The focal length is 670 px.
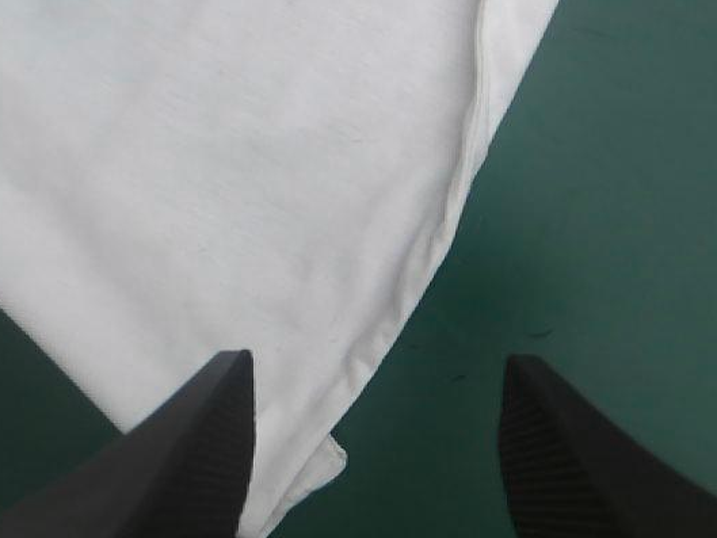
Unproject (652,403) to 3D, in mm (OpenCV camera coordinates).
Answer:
(101, 46, 232)

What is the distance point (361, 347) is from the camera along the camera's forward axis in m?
0.242

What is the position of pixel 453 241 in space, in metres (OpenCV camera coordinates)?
(0.033, -0.010, 0.235)

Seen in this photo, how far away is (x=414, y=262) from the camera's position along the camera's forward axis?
0.763ft

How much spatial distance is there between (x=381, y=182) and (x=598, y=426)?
149mm

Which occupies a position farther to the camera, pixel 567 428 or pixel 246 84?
pixel 246 84

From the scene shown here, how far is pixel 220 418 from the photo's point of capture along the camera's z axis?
101 mm

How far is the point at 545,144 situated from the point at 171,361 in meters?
0.154

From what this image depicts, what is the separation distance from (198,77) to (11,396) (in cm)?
14.0

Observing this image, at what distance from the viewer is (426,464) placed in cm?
24.5

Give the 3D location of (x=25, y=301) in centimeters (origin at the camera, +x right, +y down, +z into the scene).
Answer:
(-12.3, 1.2, 25.3)

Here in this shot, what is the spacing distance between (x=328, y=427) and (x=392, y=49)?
0.136 meters

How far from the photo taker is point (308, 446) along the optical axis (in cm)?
24.8

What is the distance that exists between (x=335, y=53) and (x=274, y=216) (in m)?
0.061

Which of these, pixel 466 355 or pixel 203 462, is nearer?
pixel 203 462

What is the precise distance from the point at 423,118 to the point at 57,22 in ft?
0.452

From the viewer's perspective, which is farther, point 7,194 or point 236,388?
point 7,194

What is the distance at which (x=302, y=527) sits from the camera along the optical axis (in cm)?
25.3

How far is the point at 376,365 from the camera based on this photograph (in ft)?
0.795

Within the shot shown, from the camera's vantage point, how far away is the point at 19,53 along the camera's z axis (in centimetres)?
24.0

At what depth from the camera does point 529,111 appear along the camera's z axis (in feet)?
0.746
